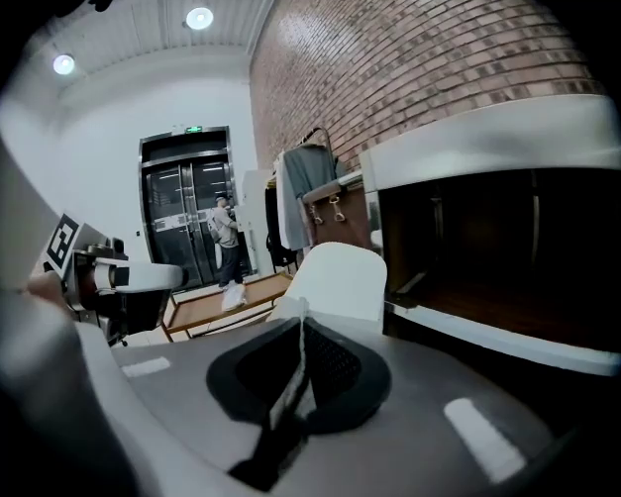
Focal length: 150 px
| the point at (187, 239) z-depth | 8 ft. |
| farther one between the point at (185, 144) and the point at (377, 141) | The point at (185, 144). |
| which nearer the point at (283, 145) vs the point at (176, 210) | The point at (283, 145). |
